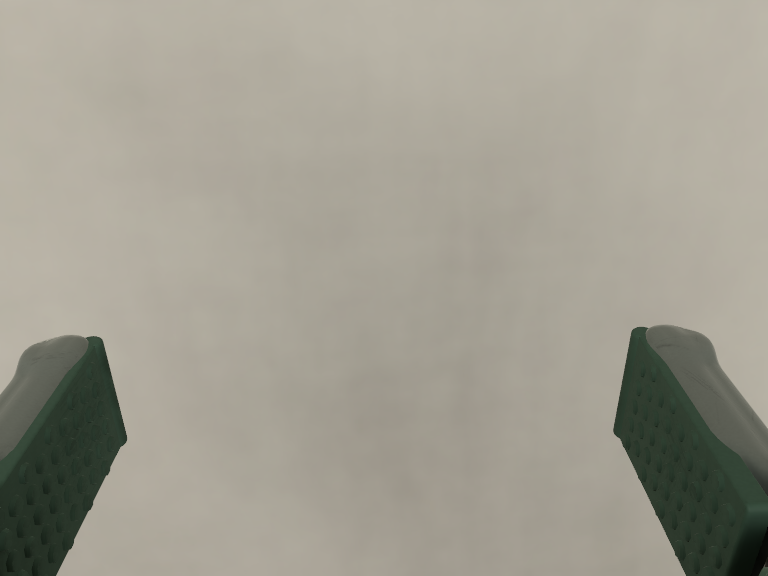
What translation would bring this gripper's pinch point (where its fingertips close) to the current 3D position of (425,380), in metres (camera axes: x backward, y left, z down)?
(-0.115, -0.018, 0.015)

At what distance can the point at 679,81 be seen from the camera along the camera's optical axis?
197 mm

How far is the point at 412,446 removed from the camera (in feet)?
0.875

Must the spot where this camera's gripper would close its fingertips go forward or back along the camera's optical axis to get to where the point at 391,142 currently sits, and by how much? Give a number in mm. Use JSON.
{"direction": "forward", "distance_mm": 70}

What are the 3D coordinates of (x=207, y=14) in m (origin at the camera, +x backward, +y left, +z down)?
(-0.187, 0.047, -0.073)

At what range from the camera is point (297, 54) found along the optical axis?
0.192m

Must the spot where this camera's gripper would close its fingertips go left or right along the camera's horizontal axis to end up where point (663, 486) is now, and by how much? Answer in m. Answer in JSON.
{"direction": "right", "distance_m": 0.049}

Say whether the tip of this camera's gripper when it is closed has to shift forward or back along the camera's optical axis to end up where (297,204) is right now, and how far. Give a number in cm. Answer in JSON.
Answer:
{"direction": "forward", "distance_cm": 8.0}

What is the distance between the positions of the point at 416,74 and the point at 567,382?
0.123 m

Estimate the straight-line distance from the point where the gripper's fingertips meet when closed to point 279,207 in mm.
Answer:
96

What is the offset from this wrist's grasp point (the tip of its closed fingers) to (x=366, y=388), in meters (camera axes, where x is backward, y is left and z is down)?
(-0.117, 0.003, 0.018)

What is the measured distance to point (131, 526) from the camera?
0.945ft

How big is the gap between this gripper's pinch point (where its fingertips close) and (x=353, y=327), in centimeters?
10.4

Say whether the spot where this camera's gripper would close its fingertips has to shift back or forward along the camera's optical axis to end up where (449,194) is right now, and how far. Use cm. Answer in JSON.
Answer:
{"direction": "forward", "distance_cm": 7.9}

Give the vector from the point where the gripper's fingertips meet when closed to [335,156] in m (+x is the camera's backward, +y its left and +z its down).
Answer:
(-0.072, 0.011, -0.057)

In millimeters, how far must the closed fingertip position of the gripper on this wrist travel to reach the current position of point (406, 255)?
94

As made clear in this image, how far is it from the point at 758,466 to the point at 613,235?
133 mm

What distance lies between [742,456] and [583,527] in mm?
209

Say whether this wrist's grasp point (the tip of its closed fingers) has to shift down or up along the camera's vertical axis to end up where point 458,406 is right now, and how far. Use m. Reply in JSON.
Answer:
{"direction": "down", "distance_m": 0.025}

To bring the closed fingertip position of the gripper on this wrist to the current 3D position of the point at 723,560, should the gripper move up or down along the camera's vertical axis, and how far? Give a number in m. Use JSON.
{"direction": "down", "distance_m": 0.020}
